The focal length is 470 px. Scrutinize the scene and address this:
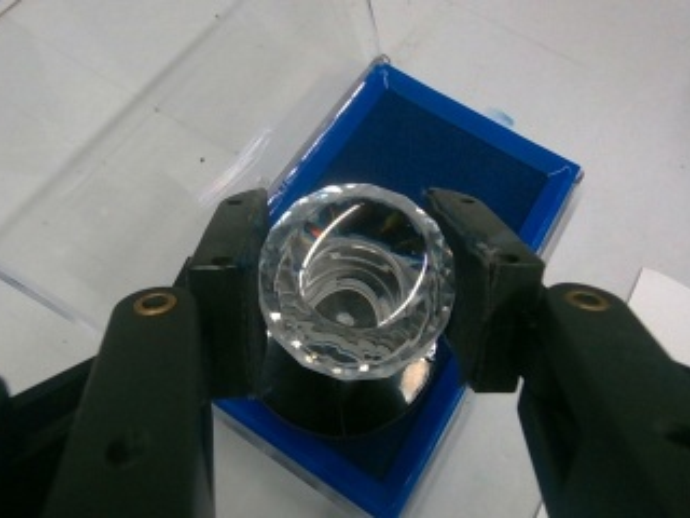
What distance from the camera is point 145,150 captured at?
173mm

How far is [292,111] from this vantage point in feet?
0.60

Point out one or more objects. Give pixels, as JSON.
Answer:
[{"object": "clear-handled stamp", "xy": [356, 279]}]

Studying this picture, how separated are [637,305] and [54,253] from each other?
20.3 centimetres

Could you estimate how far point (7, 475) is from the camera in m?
0.06

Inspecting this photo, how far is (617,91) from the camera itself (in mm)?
202

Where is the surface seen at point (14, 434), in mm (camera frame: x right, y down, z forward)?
(-45, 24, 60)

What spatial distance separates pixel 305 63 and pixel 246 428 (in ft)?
0.47

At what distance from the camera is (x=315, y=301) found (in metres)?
0.10

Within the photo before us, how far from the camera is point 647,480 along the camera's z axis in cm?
4.9

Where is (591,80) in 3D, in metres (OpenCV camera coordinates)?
(0.105, -0.076, 0.203)

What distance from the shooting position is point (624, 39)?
213mm

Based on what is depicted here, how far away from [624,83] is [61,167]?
23.1 cm

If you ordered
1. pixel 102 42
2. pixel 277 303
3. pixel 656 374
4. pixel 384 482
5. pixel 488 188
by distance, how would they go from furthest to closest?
pixel 102 42
pixel 488 188
pixel 384 482
pixel 277 303
pixel 656 374

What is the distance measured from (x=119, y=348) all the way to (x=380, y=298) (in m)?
0.05

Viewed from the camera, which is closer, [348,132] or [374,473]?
[374,473]

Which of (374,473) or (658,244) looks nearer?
(374,473)

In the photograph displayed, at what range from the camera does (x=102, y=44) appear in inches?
7.43
